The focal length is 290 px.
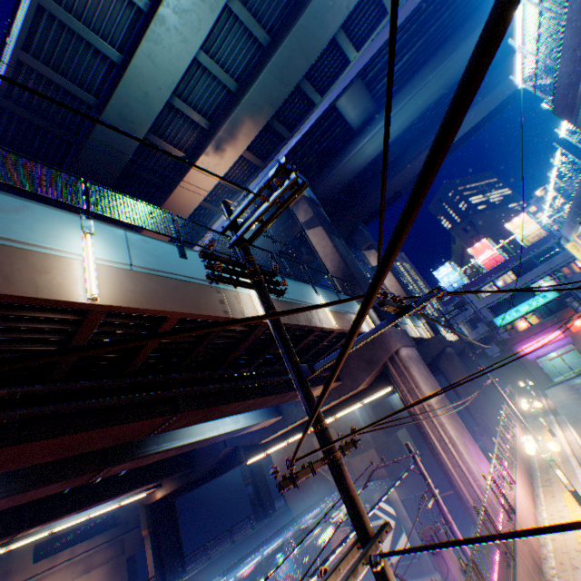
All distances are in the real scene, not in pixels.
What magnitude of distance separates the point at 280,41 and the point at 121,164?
448 inches

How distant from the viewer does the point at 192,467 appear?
25812mm

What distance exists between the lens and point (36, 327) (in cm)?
609

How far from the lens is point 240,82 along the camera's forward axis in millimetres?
17531

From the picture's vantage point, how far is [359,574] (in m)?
2.79

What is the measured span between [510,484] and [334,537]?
21.6 m

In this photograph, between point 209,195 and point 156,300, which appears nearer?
point 156,300

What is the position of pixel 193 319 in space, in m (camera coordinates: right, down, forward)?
(-2.81, 0.83, 8.45)

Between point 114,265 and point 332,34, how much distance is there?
17.6 meters

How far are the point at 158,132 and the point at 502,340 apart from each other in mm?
45984

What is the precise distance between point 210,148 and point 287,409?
18.2 meters

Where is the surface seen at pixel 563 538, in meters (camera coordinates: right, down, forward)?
(8.37, 7.62, 8.91)

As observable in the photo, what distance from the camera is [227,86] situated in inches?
679

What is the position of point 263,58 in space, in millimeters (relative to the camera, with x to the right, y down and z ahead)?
(-1517, -13137, 16453)

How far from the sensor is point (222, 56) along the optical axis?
1627cm

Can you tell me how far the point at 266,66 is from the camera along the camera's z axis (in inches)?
637

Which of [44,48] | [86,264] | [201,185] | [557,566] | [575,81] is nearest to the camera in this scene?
[86,264]

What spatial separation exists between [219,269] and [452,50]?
90.7 ft

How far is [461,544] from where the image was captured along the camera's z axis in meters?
2.12

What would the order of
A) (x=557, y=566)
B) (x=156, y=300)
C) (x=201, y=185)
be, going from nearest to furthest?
(x=156, y=300) < (x=557, y=566) < (x=201, y=185)

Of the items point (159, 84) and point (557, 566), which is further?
point (159, 84)

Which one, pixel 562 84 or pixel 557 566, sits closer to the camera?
pixel 557 566

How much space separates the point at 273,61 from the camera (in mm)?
16000
